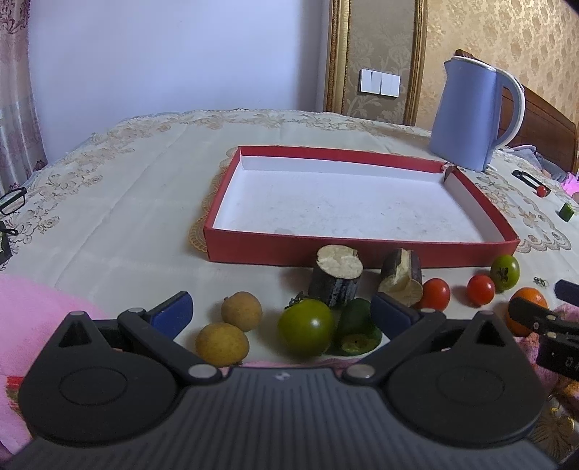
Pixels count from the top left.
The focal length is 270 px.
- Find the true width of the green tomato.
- ~1.3 inches
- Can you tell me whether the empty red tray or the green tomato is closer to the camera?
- the green tomato
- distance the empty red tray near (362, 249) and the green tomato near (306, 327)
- ~3.3 inches
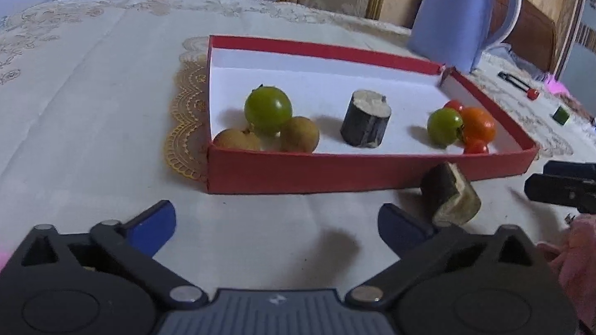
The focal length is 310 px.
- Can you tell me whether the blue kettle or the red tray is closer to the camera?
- the red tray
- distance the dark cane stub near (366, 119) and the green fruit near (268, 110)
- ~2.9 inches
